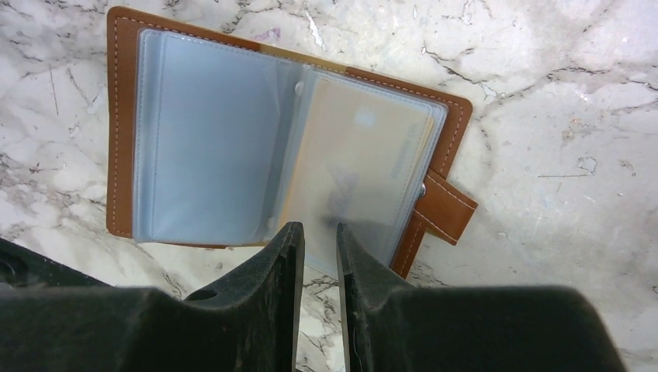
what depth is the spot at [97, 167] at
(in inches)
8.9 inches.
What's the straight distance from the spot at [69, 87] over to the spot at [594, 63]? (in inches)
11.2 inches.
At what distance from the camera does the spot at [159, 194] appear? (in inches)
6.0 inches.
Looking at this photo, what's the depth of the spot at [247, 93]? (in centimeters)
14.6 centimeters.
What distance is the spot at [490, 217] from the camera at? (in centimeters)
15.2 centimeters.
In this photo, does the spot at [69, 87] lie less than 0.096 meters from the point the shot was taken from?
No.
